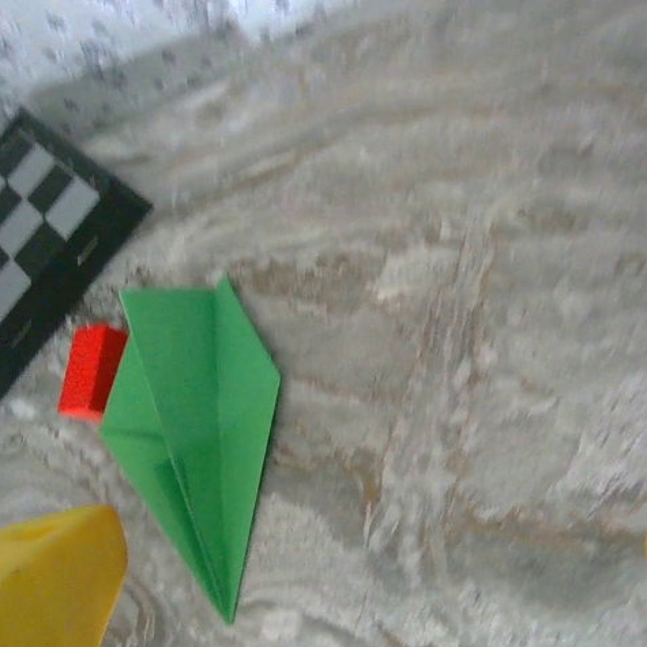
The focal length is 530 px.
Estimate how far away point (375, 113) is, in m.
0.375
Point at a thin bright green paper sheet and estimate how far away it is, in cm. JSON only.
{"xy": [196, 384], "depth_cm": 32.2}
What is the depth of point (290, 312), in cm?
34.3
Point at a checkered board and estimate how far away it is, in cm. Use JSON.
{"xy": [36, 218], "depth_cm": 41.3}
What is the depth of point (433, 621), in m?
0.250
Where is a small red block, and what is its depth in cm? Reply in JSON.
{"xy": [97, 348], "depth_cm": 35.2}
